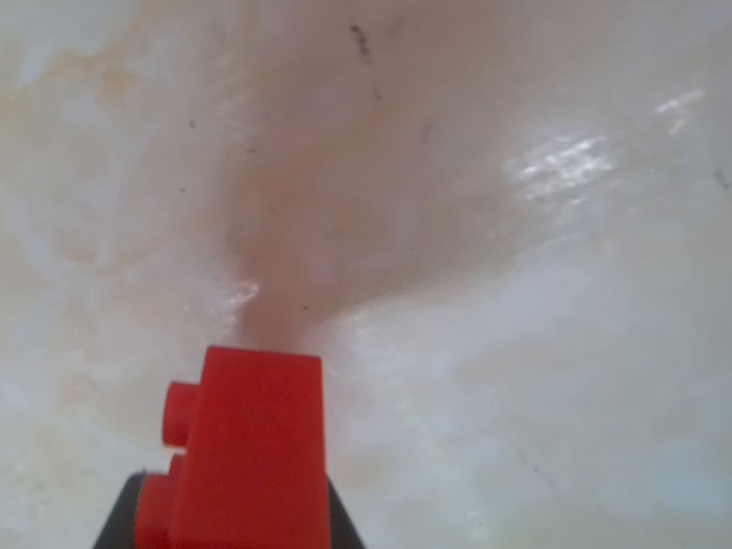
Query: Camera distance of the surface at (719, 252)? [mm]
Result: 112
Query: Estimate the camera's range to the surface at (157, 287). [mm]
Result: 120
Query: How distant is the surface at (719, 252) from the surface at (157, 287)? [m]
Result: 0.101
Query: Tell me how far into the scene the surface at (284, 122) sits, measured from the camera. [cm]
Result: 10.1
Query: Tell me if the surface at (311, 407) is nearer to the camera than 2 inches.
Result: No
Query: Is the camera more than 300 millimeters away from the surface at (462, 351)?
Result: No
